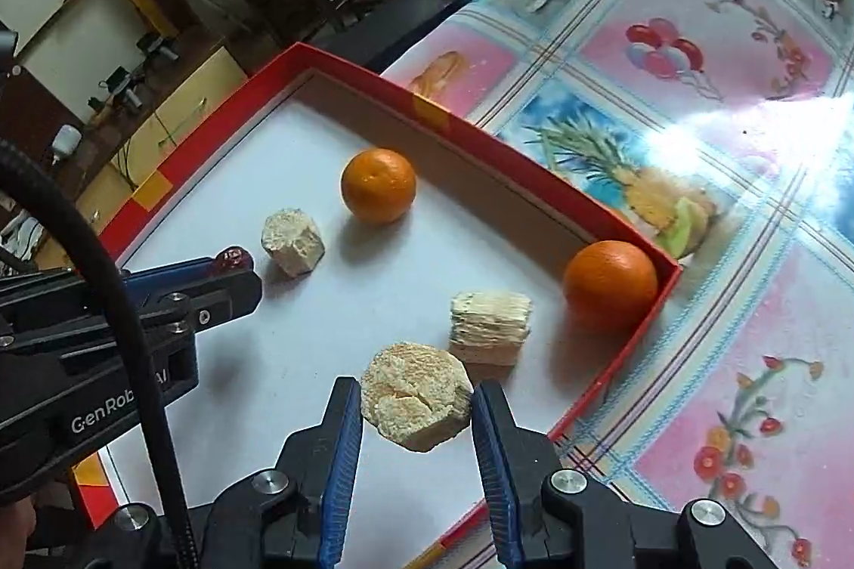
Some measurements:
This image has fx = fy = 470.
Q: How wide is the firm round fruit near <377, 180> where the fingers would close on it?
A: About 0.033 metres across.
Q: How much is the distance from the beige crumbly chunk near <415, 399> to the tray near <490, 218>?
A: ~0.109 metres
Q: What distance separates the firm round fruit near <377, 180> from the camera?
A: 0.196 metres, roughly.
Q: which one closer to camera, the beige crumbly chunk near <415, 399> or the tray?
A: That would be the beige crumbly chunk.
